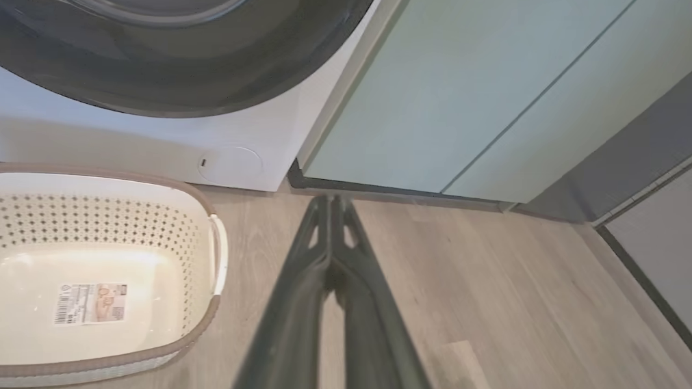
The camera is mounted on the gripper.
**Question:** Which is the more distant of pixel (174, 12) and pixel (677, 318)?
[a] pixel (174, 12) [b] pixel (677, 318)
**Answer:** [b]

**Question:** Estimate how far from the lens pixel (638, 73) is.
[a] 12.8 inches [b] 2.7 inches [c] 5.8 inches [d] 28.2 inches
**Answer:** [d]

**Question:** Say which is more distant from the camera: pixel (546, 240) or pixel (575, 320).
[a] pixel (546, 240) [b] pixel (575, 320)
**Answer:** [a]

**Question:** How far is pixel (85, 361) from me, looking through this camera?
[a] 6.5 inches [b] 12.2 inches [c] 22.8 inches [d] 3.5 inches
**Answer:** [b]

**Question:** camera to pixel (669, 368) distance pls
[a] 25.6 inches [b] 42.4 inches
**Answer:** [b]

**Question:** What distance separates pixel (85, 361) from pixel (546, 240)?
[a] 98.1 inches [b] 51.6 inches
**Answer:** [b]

